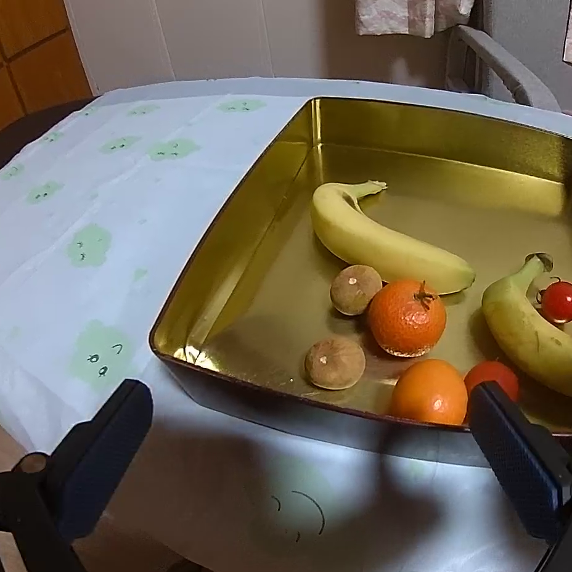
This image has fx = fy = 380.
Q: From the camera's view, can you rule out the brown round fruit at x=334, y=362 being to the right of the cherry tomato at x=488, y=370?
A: yes
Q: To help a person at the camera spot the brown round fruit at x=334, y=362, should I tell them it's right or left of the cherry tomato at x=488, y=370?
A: left
